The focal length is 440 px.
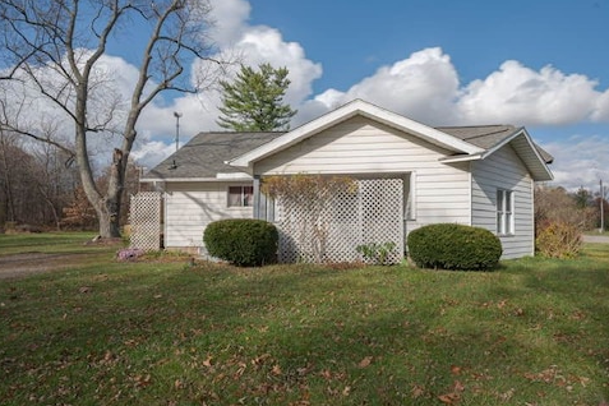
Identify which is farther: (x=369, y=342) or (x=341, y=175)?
(x=341, y=175)

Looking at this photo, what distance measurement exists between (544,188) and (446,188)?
699 inches

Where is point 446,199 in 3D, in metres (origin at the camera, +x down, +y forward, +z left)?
(-0.08, 11.22, -3.67)

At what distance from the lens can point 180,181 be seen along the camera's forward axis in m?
16.7

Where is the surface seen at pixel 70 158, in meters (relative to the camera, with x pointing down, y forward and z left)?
(-2.20, 23.02, 11.66)

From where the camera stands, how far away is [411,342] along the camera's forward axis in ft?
16.5

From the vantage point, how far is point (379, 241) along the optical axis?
1107cm

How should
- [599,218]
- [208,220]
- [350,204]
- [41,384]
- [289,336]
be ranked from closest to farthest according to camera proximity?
[41,384], [289,336], [350,204], [208,220], [599,218]

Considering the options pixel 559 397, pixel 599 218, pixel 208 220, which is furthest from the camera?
pixel 599 218

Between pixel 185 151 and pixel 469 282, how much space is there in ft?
44.9

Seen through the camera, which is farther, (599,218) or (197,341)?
(599,218)

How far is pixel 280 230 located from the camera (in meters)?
12.0

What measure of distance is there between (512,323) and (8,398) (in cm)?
565

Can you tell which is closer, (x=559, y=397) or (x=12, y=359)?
(x=559, y=397)

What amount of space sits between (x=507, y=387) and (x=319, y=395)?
172 cm

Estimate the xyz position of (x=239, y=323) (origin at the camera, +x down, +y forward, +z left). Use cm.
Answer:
(160, 593, 85)

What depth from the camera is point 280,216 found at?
1198 centimetres

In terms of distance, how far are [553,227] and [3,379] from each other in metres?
14.9

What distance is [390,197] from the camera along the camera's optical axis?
11012 mm

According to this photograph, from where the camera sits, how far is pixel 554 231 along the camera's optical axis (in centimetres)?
1416

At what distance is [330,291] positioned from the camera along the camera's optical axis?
7622 mm

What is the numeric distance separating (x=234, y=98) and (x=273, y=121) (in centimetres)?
406

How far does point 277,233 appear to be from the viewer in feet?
38.5
